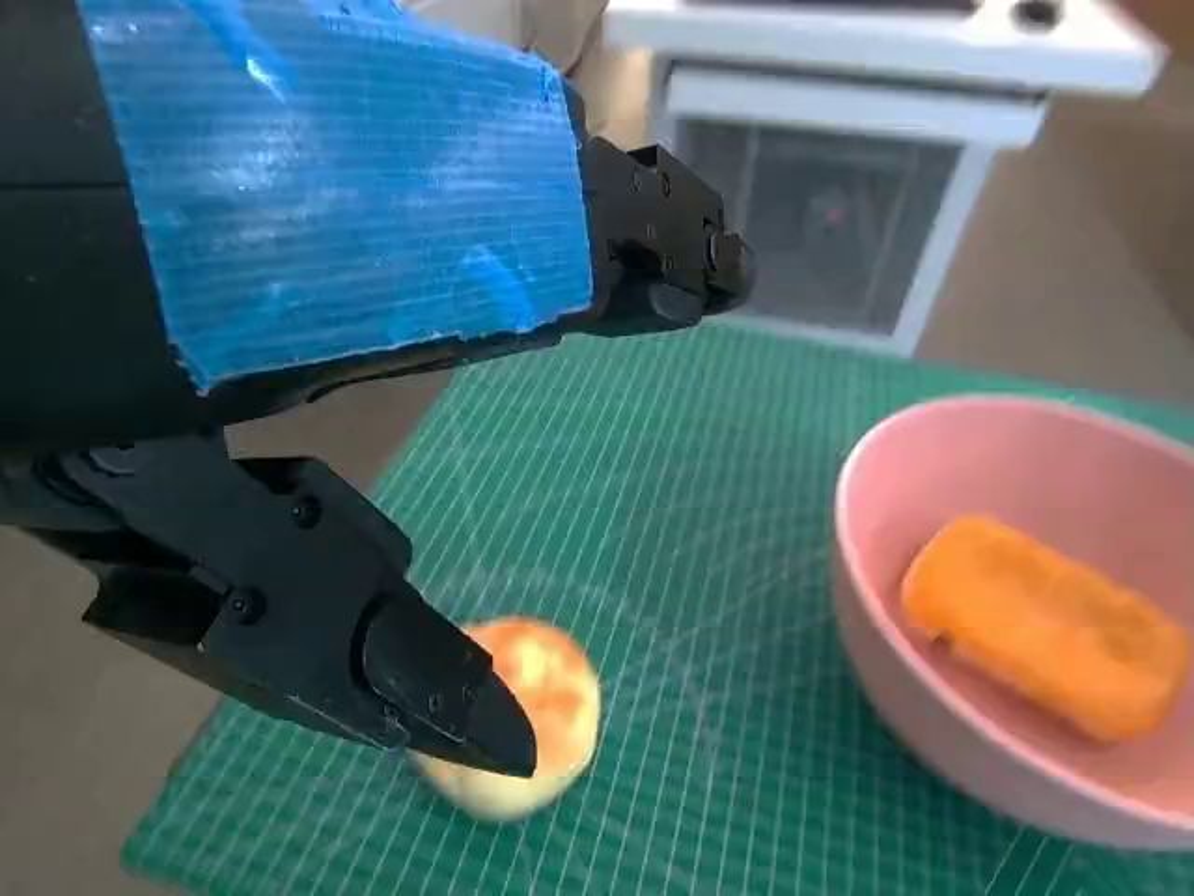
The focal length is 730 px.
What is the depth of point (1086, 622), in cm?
27.9
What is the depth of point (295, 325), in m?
0.060
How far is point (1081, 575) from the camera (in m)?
0.286
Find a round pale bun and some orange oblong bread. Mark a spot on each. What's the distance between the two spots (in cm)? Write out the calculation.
Round pale bun: pixel (564, 706), depth ≈ 27.7 cm
Orange oblong bread: pixel (1041, 626), depth ≈ 28.1 cm
Gap across the image ≈ 18.7 cm
Depth gap = 28.1 - 27.7 = 0.4 cm
Distance = sqrt(gap across the image^2 + depth gap^2) = sqrt(18.7^2 + 0.4^2) = 18.7 cm
